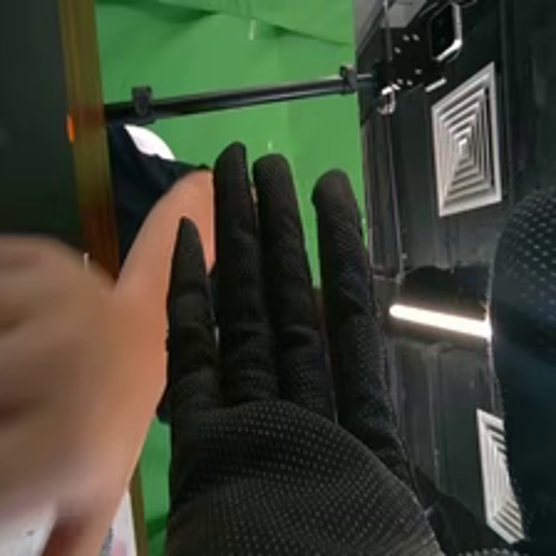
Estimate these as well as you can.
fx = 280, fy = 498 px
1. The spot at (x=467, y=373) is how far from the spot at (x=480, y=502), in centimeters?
Straight line: 38.6 cm.
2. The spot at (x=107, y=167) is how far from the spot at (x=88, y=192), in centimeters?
Straight line: 10.4 cm.
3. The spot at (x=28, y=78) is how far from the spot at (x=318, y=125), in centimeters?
Straight line: 136.2 cm.
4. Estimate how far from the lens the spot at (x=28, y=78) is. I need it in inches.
The spot at (x=28, y=78) sits about 10.1 in away.
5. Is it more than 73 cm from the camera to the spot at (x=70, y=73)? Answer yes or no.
no
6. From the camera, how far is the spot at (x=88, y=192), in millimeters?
Somewhere near 359 mm.
